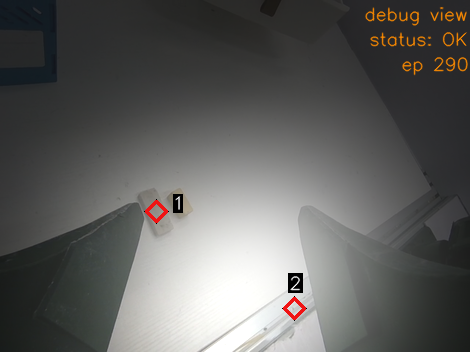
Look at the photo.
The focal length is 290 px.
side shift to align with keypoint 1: Left: 0.080 metres
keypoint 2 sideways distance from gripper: Right: 0.092 metres
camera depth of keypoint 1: 0.330 metres
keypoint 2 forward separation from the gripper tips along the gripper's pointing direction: 0.027 metres
